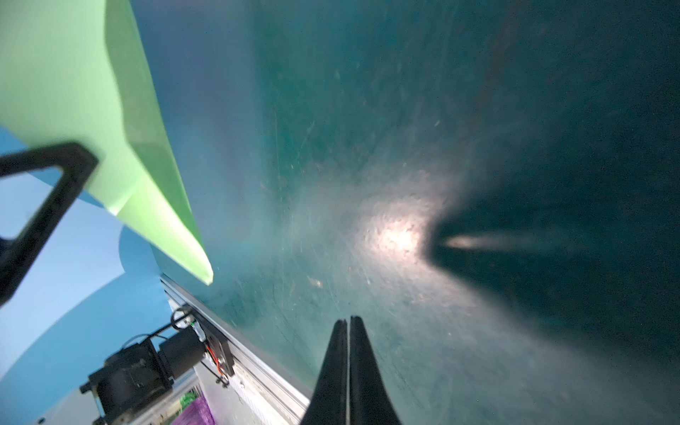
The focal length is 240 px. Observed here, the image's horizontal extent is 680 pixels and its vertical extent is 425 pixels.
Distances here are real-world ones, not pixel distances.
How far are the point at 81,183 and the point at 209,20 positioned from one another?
0.120 m

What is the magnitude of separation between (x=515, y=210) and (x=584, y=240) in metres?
0.018

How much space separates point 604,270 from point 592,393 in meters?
0.044

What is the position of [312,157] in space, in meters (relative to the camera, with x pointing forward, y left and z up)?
(0.132, 0.016, 0.021)

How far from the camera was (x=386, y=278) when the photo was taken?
123 mm

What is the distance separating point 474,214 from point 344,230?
0.067 metres

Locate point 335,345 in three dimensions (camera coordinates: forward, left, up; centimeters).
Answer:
(7.8, 0.2, -4.5)

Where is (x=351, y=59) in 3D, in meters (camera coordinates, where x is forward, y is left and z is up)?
(0.101, -0.004, 0.055)

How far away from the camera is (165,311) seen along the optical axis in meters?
0.642

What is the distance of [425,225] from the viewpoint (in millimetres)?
101

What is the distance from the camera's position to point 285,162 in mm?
149

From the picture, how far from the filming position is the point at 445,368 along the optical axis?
4.55 inches

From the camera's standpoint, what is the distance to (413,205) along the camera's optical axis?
0.102m

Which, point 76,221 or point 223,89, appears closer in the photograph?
point 223,89

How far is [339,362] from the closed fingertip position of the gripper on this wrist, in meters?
0.024

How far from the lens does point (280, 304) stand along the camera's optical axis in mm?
211

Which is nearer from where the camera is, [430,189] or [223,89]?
[430,189]

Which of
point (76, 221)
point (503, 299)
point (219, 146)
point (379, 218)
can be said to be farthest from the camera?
point (76, 221)

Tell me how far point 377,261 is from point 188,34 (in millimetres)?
208

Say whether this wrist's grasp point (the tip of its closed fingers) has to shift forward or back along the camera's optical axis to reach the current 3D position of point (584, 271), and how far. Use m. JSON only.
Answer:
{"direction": "back", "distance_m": 0.022}

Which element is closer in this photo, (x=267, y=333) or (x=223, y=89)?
(x=223, y=89)

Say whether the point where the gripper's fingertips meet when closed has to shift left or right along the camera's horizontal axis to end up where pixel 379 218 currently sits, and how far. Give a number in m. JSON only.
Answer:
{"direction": "right", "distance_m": 0.019}

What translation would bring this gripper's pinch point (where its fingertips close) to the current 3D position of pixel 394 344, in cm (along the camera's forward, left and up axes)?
(3.9, -3.0, -2.7)

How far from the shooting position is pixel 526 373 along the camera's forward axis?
0.091 metres

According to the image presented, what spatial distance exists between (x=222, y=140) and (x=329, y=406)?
0.186 m

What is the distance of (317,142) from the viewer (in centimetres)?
12.7

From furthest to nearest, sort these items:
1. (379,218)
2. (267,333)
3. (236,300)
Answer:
1. (236,300)
2. (267,333)
3. (379,218)
